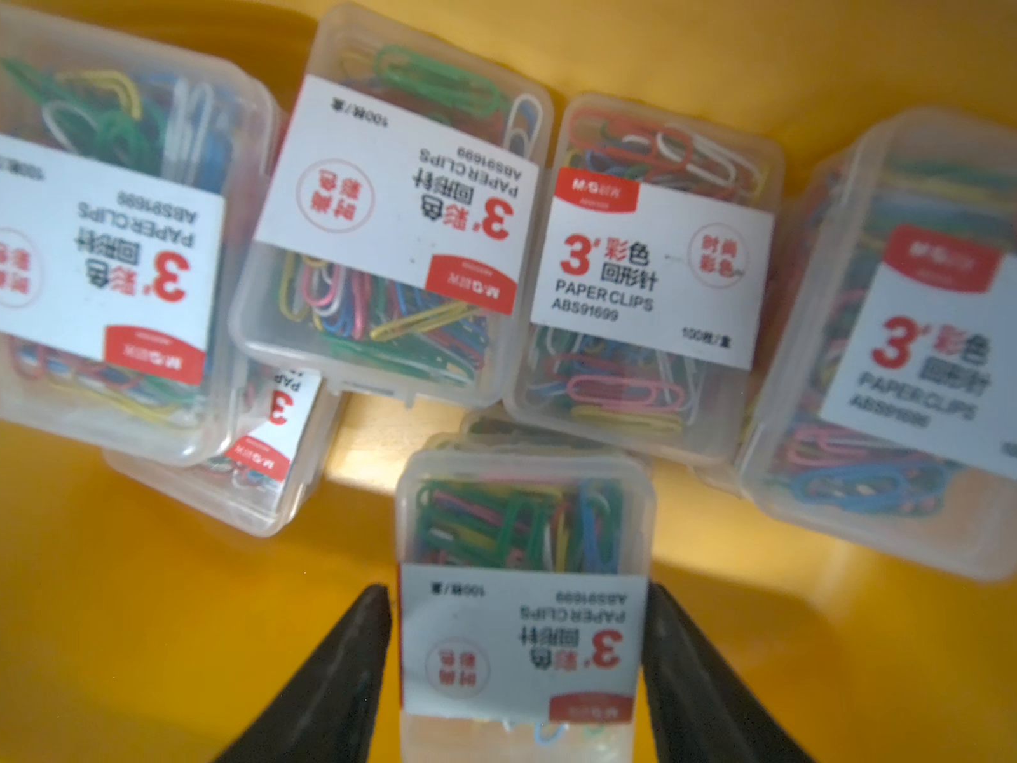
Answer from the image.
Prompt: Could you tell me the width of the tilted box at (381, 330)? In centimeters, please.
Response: About 4.8 cm.

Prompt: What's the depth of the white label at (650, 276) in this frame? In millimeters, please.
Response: About 90 mm.

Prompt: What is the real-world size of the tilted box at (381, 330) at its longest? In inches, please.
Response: About 2.8 in.

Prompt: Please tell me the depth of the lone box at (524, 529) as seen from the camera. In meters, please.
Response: About 0.079 m.

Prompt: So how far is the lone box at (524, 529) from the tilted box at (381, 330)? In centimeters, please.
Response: About 4.6 cm.

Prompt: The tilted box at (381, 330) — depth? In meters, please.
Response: About 0.086 m.

